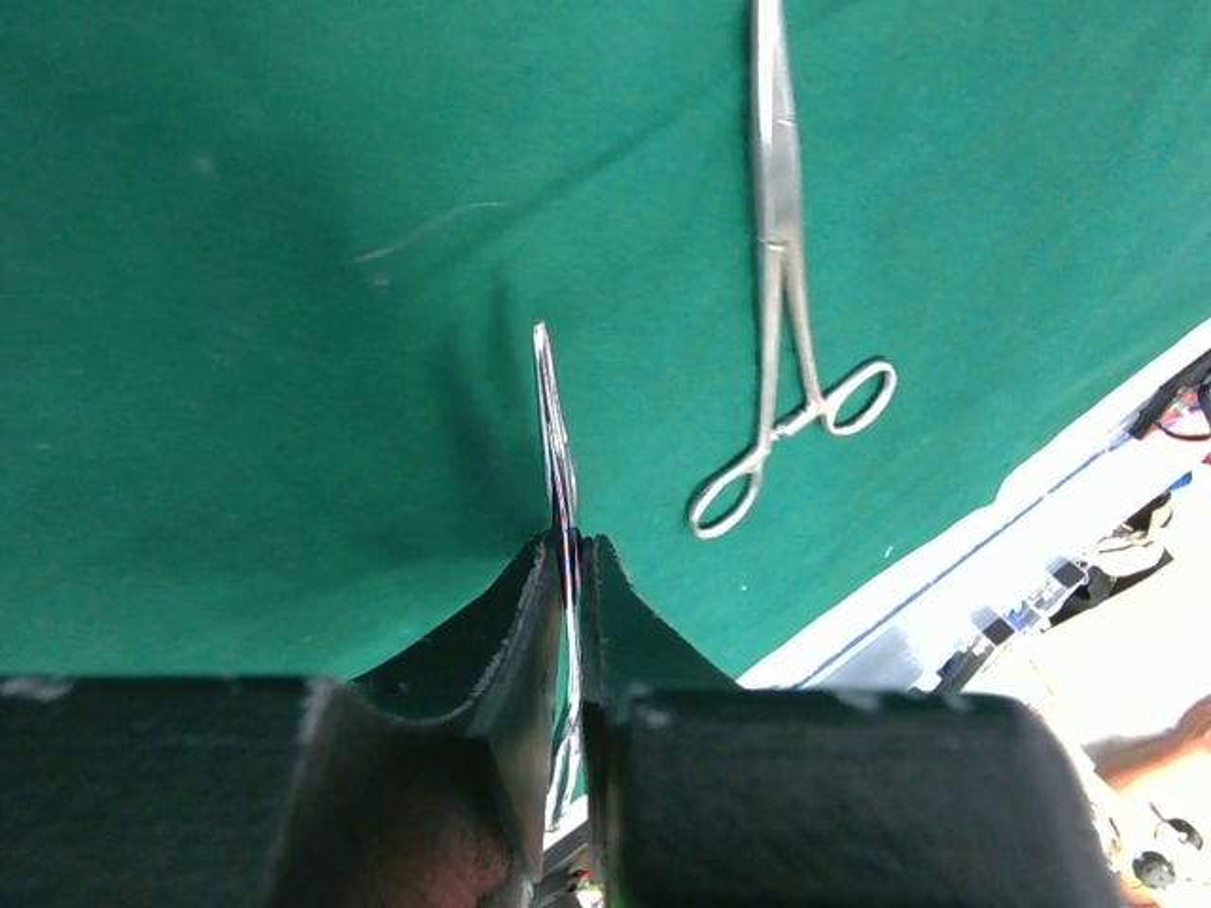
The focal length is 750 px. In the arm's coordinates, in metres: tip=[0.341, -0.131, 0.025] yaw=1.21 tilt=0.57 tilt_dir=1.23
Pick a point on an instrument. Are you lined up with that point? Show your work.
Instrument: pixel (776, 131)
Spot straight below the gripper: (549, 509)
Error right in the image ~ 0.043 m
Error up in the image ~ 0.071 m
Image right, in the arm's axes = (cos(yaw), sin(yaw)) = (cos(1.21), sin(1.21)) = (0.353, 0.936)
Image up, in the arm's axes = (-sin(yaw), cos(yaw)) = (-0.936, 0.353)
Move = error right * image right + error up * image up = 0.043 * (0.353, 0.936) + 0.071 * (-0.936, 0.353) = (-0.051, 0.065) m
Target = tip + move = (0.341, -0.131) + (-0.051, 0.065) = (0.290, -0.066) m
Length of the move = sqrt((-0.051)**2 + 0.065**2) = 0.083 m
Lined up (within 0.02 m)? 0.083 >= 0.02, so no
